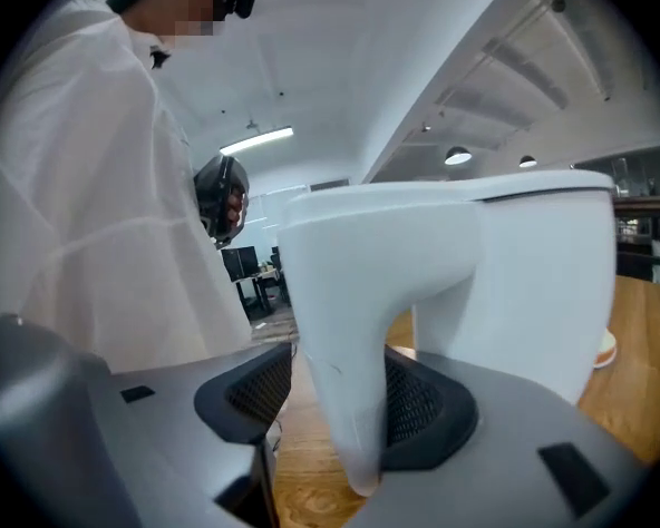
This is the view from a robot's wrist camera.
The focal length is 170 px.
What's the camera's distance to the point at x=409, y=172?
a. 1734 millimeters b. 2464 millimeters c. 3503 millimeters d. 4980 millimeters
d
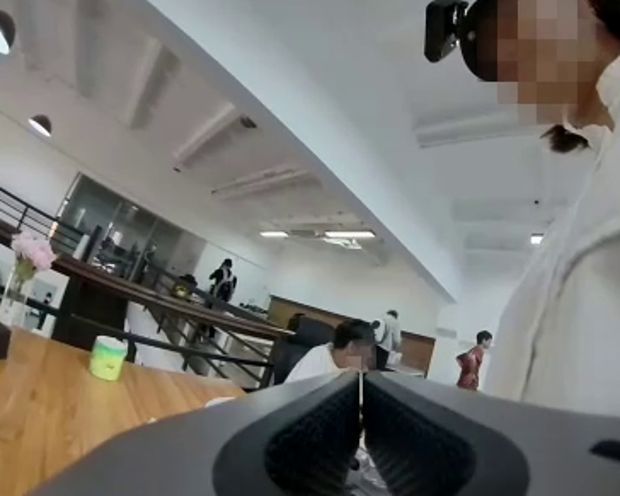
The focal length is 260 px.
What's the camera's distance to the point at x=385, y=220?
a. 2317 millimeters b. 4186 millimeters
a
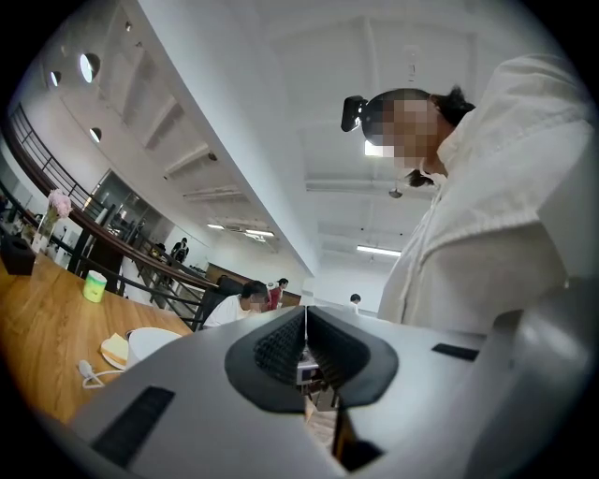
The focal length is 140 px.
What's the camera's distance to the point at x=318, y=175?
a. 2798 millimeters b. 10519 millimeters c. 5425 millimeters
a
